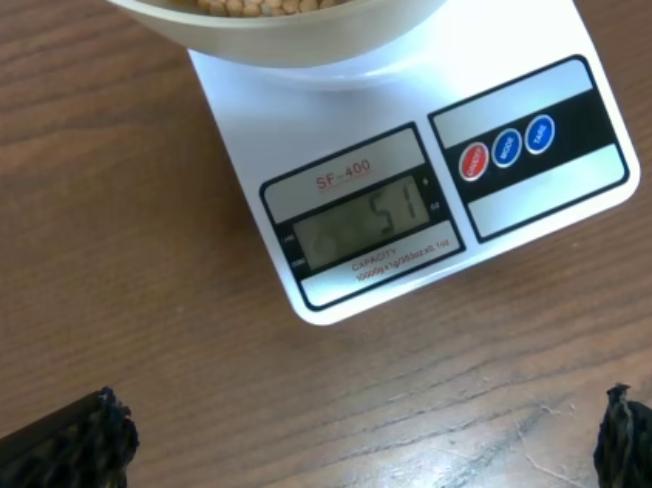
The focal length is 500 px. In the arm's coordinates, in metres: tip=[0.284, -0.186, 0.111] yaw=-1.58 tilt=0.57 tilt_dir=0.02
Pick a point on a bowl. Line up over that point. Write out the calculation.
Bowl: pixel (325, 36)
Spot straight below the gripper: (371, 362)
Offset right in the image ≈ -0.012 m
Offset up in the image ≈ 0.095 m
Image right, in the arm's axes = (cos(yaw), sin(yaw)) = (cos(-1.58), sin(-1.58)) = (-0.009, -1.000)
Image up, in the arm's axes = (-sin(yaw), cos(yaw)) = (1.000, -0.009)
Move = offset right × image right + offset up × image up = -0.012 × (-0.009, -1.000) + 0.095 × (1.000, -0.009) = (0.095, 0.011) m
Goal = tip + move = (0.284, -0.186) + (0.095, 0.011) = (0.379, -0.175) m
Length of the move = √(0.095² + 0.011²) = 0.096 m
Lined up before moving (within 0.02 m)? 0.096 ≥ 0.02, so no
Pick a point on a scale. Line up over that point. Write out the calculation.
Scale: pixel (431, 150)
Spot straight below the gripper: (371, 362)
Offset right in the image ≈ 0.023 m
Offset up in the image ≈ 0.085 m
Image right, in the arm's axes = (cos(yaw), sin(yaw)) = (cos(-1.58), sin(-1.58)) = (-0.009, -1.000)
Image up, in the arm's axes = (-sin(yaw), cos(yaw)) = (1.000, -0.009)
Move = offset right × image right + offset up × image up = 0.023 × (-0.009, -1.000) + 0.085 × (1.000, -0.009) = (0.085, -0.024) m
Goal = tip + move = (0.284, -0.186) + (0.085, -0.024) = (0.369, -0.210) m
Length of the move = √(0.085² + (-0.024)²) = 0.088 m
Lined up before moving (within 0.02 m)? 0.088 ≥ 0.02, so no
